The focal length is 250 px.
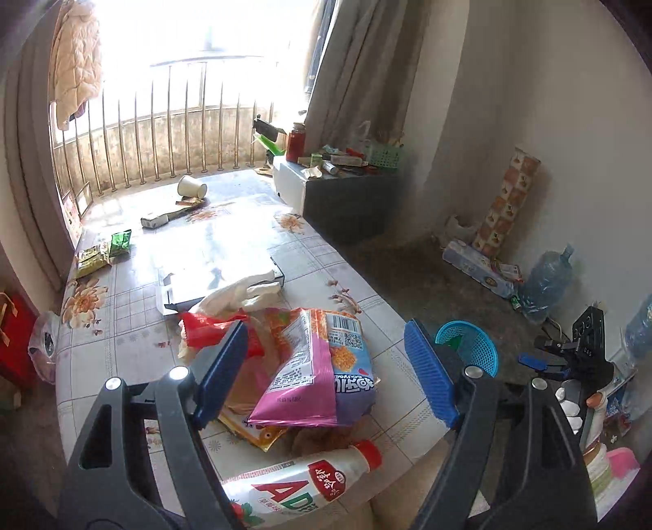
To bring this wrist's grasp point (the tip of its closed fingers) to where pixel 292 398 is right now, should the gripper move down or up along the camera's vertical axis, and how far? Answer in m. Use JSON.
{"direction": "down", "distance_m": 0.093}

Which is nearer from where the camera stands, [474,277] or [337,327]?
[337,327]

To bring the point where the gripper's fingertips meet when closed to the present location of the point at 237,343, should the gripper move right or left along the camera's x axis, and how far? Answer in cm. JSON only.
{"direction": "left", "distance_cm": 3.9}

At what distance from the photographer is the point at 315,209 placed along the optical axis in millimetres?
1086

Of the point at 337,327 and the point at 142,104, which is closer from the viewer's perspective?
the point at 337,327

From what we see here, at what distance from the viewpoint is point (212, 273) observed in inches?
15.04

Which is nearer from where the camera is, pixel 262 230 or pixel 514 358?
pixel 262 230

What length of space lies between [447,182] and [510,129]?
0.638 meters

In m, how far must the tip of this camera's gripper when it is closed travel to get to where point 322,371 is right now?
0.113

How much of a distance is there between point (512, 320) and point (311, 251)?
4.072ft

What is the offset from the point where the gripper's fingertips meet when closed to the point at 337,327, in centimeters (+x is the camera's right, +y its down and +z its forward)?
(1.1, 5.0, 16.8)

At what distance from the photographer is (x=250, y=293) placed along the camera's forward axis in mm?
325

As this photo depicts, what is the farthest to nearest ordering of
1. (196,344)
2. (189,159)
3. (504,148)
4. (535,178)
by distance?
(189,159) → (504,148) → (535,178) → (196,344)

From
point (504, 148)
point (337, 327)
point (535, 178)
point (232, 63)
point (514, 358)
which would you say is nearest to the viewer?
point (337, 327)

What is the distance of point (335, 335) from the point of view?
285 mm

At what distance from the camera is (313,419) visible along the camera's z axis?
0.645ft

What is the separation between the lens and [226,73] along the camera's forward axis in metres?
1.491

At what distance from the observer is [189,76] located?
1.354 m

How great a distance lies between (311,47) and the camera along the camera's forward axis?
124.4cm

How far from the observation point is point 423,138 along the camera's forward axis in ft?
3.823

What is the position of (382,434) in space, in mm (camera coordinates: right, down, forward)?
(67, 216, 247)

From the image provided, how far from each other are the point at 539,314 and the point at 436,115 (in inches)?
49.08

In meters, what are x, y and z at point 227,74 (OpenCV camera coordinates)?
(-0.817, -1.497, 1.501)

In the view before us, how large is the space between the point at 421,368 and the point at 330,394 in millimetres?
142

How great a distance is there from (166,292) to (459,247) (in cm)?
147.1

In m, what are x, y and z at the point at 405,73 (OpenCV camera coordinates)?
(0.437, -1.044, 1.077)

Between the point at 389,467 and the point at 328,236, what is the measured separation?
3.584 feet
